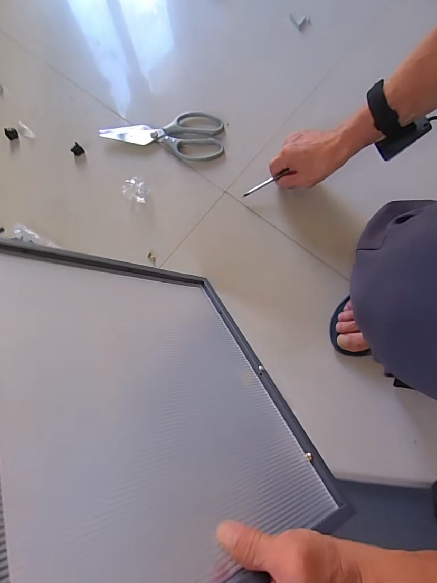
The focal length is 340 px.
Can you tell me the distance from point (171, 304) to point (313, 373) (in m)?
0.247

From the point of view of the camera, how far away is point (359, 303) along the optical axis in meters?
0.202

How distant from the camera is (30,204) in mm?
601

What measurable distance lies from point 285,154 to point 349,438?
43.4 cm

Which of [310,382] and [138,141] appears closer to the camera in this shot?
[310,382]

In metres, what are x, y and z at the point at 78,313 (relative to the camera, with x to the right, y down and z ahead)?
(-0.150, 0.026, 0.384)

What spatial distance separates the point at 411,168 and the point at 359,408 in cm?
40.9

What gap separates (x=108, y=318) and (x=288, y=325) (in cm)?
28.1

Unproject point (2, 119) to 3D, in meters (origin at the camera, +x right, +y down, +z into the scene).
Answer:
(-0.372, -0.299, 0.638)

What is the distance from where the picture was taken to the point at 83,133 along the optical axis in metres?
0.618

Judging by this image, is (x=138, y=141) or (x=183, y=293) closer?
(x=183, y=293)

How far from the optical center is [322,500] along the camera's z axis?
33.7 centimetres

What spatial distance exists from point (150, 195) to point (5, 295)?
305 millimetres

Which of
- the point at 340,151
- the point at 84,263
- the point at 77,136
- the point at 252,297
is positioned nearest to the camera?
the point at 84,263

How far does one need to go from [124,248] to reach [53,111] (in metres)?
0.291

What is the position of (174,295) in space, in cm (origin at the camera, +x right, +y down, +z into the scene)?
(-5.7, 0.7, 47.9)

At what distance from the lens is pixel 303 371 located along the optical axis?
524 millimetres

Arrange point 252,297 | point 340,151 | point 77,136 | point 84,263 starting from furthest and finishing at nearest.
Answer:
point 77,136 > point 252,297 > point 340,151 > point 84,263

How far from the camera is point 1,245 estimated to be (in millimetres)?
362

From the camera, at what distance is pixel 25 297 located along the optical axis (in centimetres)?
35.6

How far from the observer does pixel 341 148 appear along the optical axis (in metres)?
0.469

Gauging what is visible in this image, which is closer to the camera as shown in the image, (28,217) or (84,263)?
(84,263)

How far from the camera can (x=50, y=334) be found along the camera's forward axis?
358 millimetres
